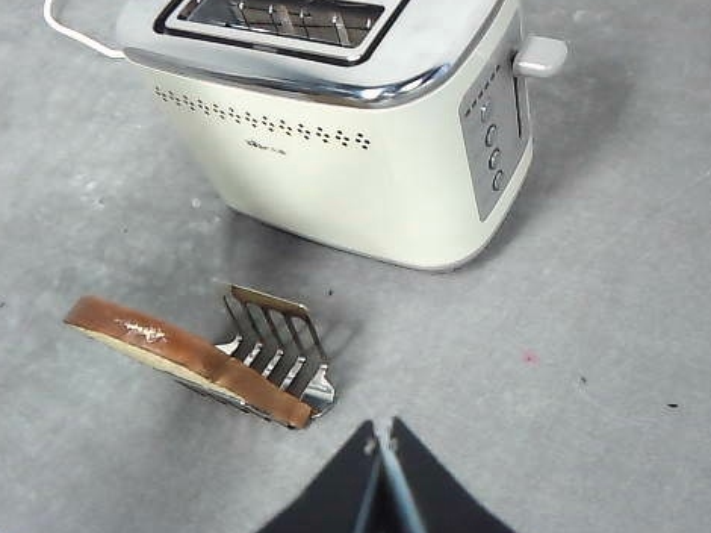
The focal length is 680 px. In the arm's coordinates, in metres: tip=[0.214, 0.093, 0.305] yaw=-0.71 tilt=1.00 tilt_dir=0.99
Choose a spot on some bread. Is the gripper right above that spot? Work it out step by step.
Bread: pixel (182, 347)
Where the gripper would land: below the image
Offset right in the image ≈ -0.135 m
Offset up in the image ≈ 0.137 m
Image right, in the arm's axes = (cos(yaw), sin(yaw)) = (cos(-0.71), sin(-0.71)) = (0.758, -0.652)
Image up, in the arm's axes = (-sin(yaw), cos(yaw)) = (0.652, 0.758)
Move = offset right * image right + offset up * image up = -0.135 * (0.758, -0.652) + 0.137 * (0.652, 0.758) = (-0.013, 0.192) m
New position = tip + move = (0.214, 0.093) + (-0.013, 0.192) = (0.201, 0.285) m
Distance to move = sqrt((-0.013)^2 + 0.192^2) = 0.192 m
Lined up (within 0.02 m)? 0.192 >= 0.02, so no
